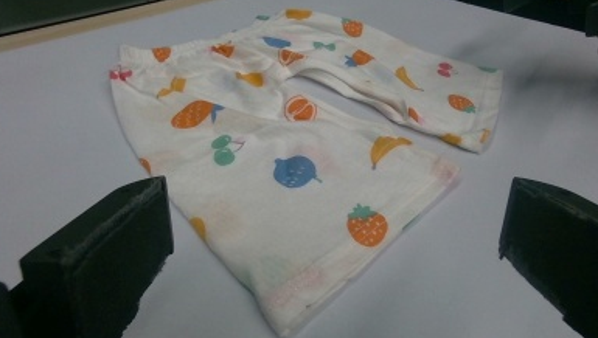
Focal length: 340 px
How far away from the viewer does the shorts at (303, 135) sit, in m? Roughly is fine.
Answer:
about 0.25 m
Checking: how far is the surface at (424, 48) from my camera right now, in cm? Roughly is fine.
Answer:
about 38 cm
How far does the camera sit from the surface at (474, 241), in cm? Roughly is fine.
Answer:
about 19 cm
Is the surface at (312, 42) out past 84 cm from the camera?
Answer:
nope
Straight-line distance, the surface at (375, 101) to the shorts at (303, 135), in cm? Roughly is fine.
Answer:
about 8 cm
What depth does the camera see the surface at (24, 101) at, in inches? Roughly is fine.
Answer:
about 11 in
